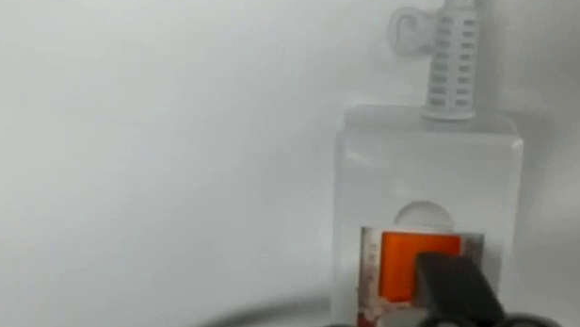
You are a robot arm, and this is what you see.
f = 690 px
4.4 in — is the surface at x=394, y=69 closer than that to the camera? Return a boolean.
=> false
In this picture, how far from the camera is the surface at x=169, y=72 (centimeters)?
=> approx. 22.4 cm
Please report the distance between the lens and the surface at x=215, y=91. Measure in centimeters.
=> approx. 22.3 cm
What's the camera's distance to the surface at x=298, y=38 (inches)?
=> approx. 8.5 in
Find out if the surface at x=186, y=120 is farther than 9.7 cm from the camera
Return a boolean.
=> true
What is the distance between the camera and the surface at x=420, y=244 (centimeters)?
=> approx. 18.5 cm
